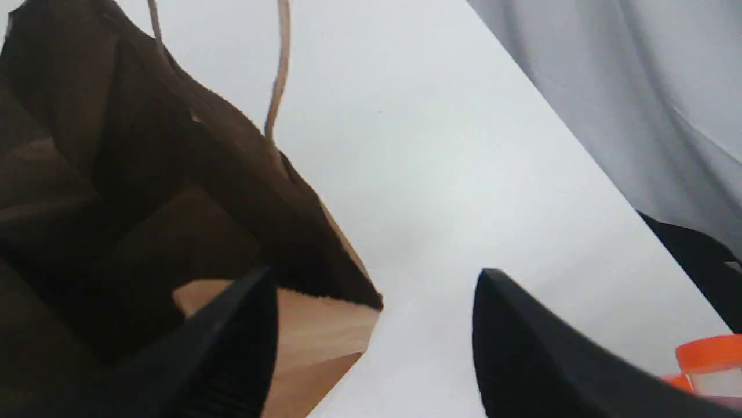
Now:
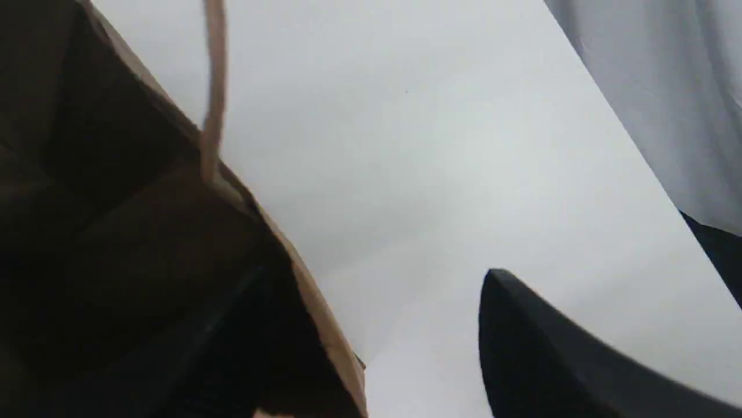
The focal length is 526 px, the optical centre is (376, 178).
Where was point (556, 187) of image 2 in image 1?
[519, 180]
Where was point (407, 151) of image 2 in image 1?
[387, 160]
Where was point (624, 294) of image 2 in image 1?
[585, 267]
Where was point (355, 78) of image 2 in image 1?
[336, 100]
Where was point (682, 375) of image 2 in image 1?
[643, 333]
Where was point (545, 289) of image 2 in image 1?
[517, 269]
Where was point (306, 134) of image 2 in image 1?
[297, 152]
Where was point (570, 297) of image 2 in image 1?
[539, 273]
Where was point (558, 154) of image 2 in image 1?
[518, 153]
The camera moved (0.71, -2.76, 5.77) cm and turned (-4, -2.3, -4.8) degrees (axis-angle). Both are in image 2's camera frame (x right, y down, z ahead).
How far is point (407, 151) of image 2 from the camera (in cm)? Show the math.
In image 1: (387, 160)
Lens distortion: small
Without the rotation = (387, 160) rotated by (4, 2.3, 4.8) degrees = (411, 125)
Disparity in y = 125 - 151 = -26 px
Pixels from centre = 125 - 178 = -53 px
Depth = (focal length · move down - pixels from centre · move ahead) / disparity = (526 · (-2.76) - (-53) · 5.77) / (-26) = (-1451.76 - (-305.81)) / (-26) = -1145.95 / (-26) = 44.1 cm
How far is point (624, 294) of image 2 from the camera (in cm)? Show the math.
In image 1: (585, 267)
Lens distortion: small
Without the rotation = (585, 267) rotated by (4, 2.3, 4.8) degrees = (601, 249)
Disparity in y = 249 - 294 = -45 px
Pixels from centre = 249 - 178 = 71 px
Depth = (focal length · move down - pixels from centre · move ahead) / disparity = (526 · (-2.76) - 71 · 5.77) / (-45) = (-1451.76 - 409.67) / (-45) = -1861.43 / (-45) = 41.4 cm
